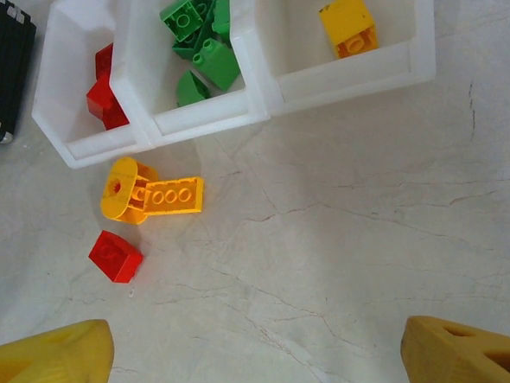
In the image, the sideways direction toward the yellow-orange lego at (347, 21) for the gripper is right.
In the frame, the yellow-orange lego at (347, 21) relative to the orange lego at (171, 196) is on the right.
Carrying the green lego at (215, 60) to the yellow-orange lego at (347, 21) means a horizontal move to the right in the frame.
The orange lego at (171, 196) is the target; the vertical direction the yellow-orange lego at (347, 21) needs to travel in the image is down.
